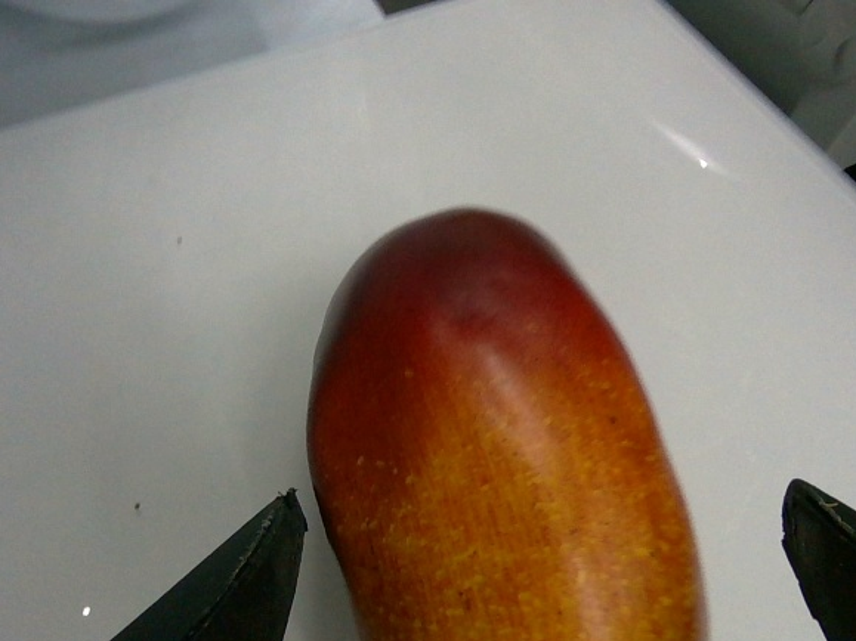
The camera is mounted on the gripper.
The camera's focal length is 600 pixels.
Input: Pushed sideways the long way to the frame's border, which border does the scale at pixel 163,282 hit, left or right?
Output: right
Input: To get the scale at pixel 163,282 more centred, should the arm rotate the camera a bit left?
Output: yes
